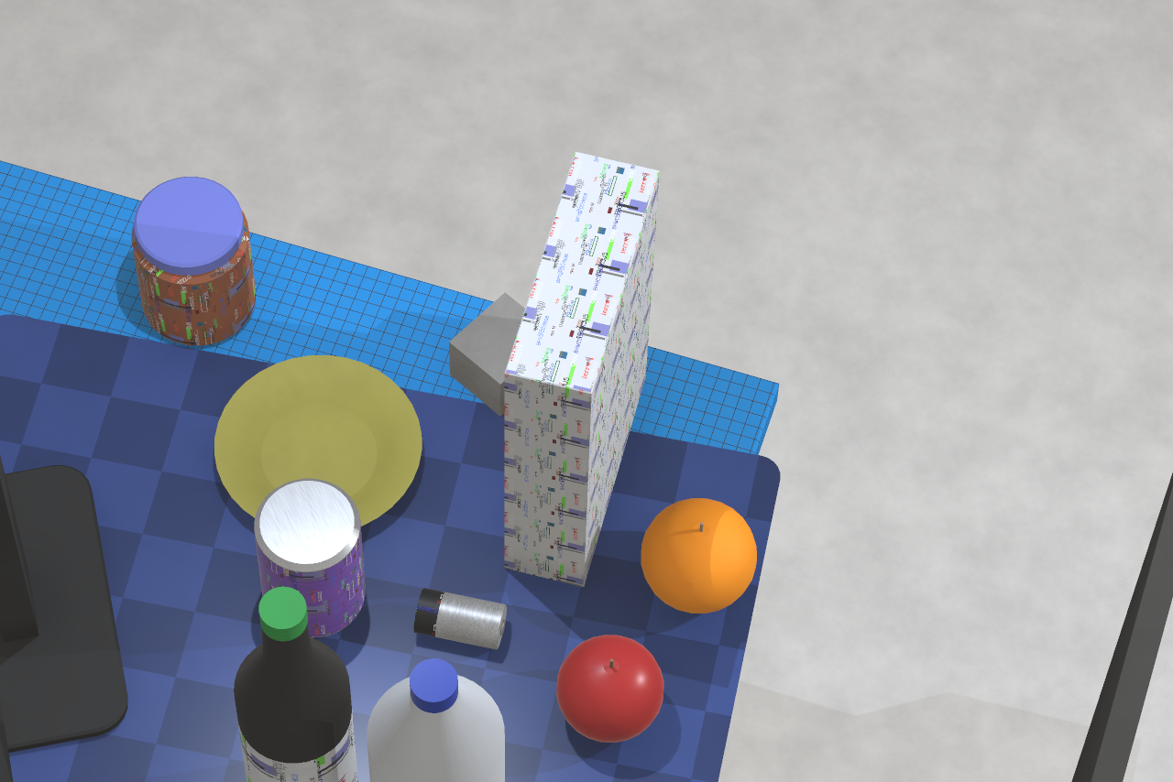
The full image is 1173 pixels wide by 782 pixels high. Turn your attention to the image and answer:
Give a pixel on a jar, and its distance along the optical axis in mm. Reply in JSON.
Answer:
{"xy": [193, 261], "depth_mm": 2631}

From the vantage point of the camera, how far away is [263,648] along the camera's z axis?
231.8 cm

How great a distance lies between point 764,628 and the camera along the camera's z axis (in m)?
3.50

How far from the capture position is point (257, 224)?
3.73 m

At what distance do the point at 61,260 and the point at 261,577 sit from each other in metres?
0.35

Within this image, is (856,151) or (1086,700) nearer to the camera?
(1086,700)

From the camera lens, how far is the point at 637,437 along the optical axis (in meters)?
2.69

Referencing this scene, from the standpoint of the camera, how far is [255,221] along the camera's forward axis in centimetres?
373.1

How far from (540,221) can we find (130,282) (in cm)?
103.3

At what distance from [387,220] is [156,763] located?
126.5cm

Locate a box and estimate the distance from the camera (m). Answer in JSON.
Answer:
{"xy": [578, 368], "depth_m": 2.398}

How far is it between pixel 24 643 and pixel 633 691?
0.44 metres

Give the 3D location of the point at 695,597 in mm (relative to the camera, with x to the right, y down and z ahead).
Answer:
(77, 146, 2570)

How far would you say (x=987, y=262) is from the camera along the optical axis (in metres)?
3.72

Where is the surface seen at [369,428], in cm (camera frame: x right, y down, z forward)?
(-16.1, 2.7, 268.7)

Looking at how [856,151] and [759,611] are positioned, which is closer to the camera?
[759,611]

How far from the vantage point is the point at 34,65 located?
3824 millimetres

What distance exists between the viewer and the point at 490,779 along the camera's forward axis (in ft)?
7.58

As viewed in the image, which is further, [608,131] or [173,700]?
[608,131]
